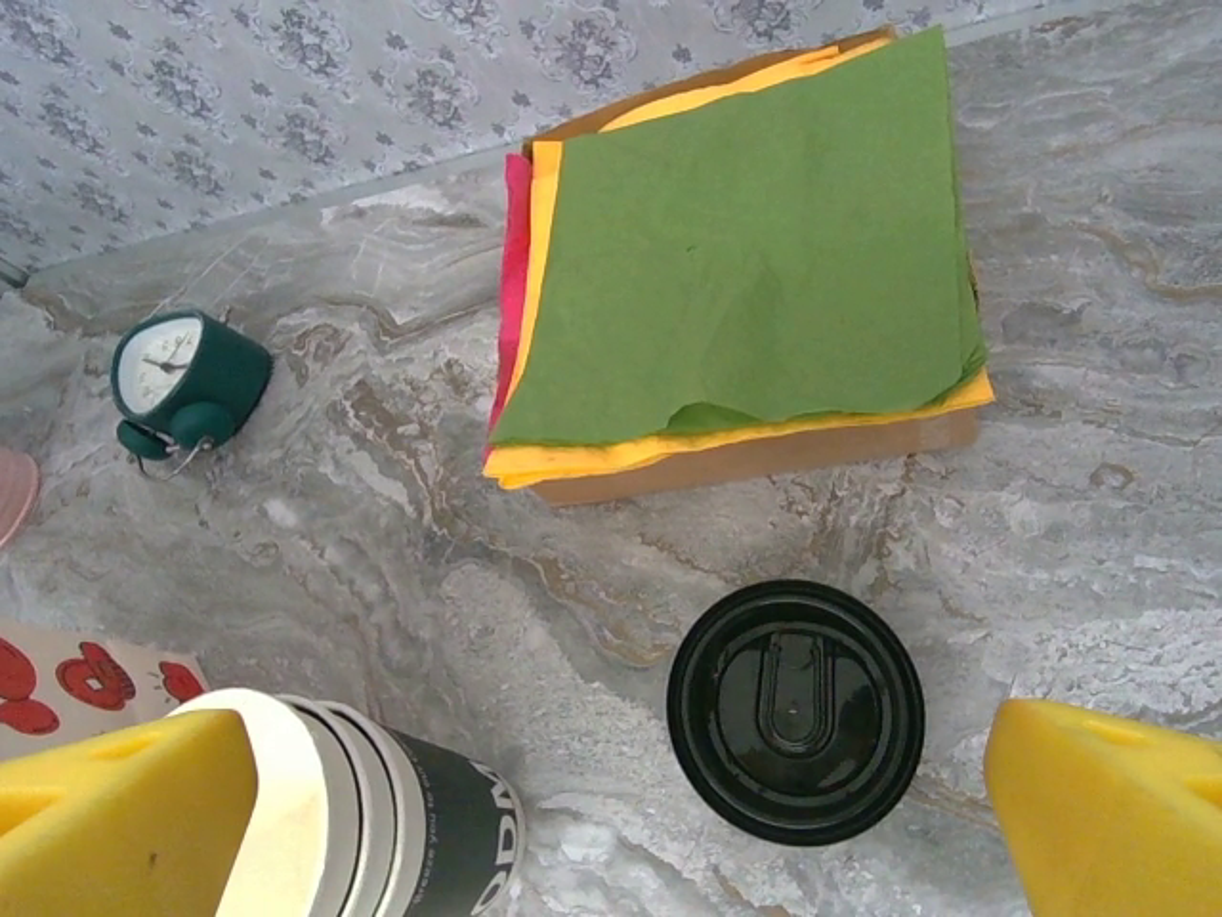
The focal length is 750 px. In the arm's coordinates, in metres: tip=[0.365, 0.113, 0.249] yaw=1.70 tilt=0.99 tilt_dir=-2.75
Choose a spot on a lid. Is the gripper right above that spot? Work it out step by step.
Lid: at (795, 711)
Where the gripper would land: (833, 817)
Offset right in the picture ≈ -0.010 m
Offset up in the picture ≈ 0.037 m
Picture right, in the arm's axes = (cos(yaw), sin(yaw)) = (cos(1.70), sin(1.70)) = (-0.129, 0.992)
Picture up, in the arm's axes = (-sin(yaw), cos(yaw)) = (-0.992, -0.129)
Move = offset right * picture right + offset up * picture up = -0.010 * (-0.129, 0.992) + 0.037 * (-0.992, -0.129) = (-0.035, -0.015) m
Target = tip + move = (0.365, 0.113) + (-0.035, -0.015) = (0.330, 0.098) m
Distance to move = sqrt((-0.035)^2 + (-0.015)^2) = 0.038 m
Lined up (within 0.02 m)? 0.038 >= 0.02, so no
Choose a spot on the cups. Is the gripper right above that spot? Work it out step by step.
Cups: at (363, 822)
Where the gripper would land: (833, 817)
Offset right in the picture ≈ -0.121 m
Offset up in the picture ≈ -0.002 m
Picture right, in the arm's axes = (cos(yaw), sin(yaw)) = (cos(1.70), sin(1.70)) = (-0.129, 0.992)
Picture up, in the arm's axes = (-sin(yaw), cos(yaw)) = (-0.992, -0.129)
Move = offset right * picture right + offset up * picture up = -0.121 * (-0.129, 0.992) + (-0.002) * (-0.992, -0.129) = (0.018, -0.120) m
Target = tip + move = (0.365, 0.113) + (0.018, -0.120) = (0.383, -0.007) m
Distance to move = sqrt(0.018^2 + (-0.120)^2) = 0.121 m
Lined up (within 0.02 m)? 0.121 >= 0.02, so no
